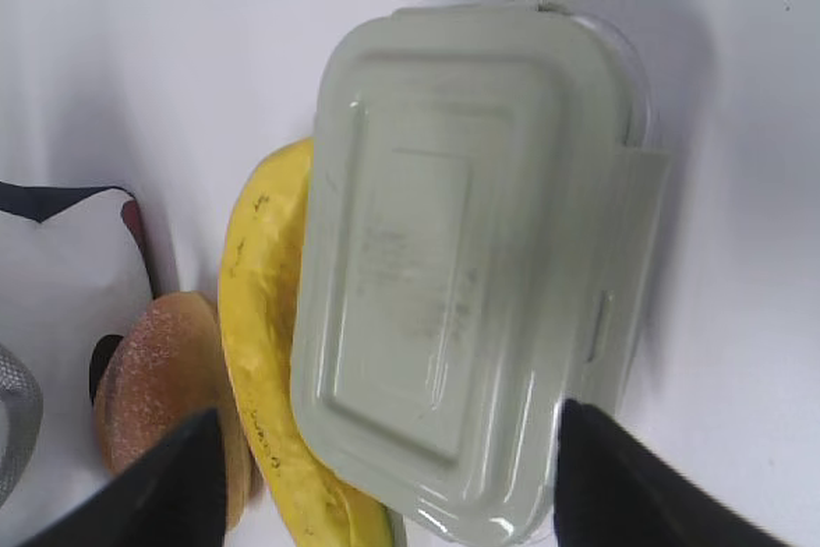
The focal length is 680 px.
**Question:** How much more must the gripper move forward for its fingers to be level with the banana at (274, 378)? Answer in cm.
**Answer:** 14.0 cm ahead.

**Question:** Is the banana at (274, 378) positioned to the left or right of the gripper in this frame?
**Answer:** Pretty sure it's left.

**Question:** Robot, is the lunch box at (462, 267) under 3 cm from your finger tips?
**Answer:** no

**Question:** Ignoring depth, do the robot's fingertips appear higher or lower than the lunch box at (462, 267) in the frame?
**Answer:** The robot's fingertips are lower in the frame.

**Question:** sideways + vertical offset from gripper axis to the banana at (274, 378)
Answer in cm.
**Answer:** Shift 4.4 cm to the left and 6.6 cm down.

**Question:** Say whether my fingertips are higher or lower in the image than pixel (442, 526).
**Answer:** In the image, the fingertips appear higher than pixel (442, 526).

